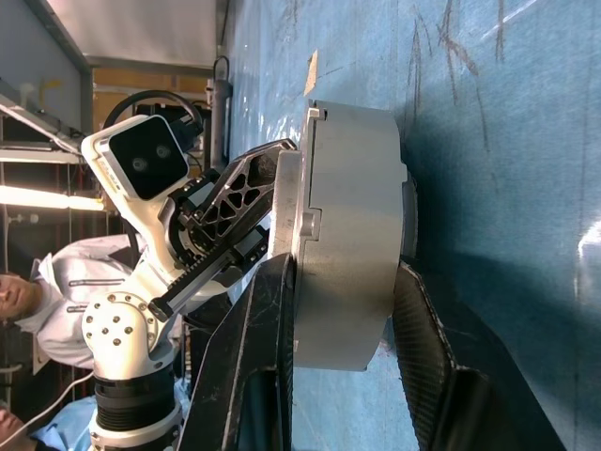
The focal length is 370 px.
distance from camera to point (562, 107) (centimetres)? About 7.7 cm.
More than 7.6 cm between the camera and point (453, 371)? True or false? False.
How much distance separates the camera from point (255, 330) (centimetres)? About 6.8 cm.
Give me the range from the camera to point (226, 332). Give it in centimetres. About 7.0 cm.
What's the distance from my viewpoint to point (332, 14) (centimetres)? About 20.0 cm.
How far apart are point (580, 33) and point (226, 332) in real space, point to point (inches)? About 3.6 in.
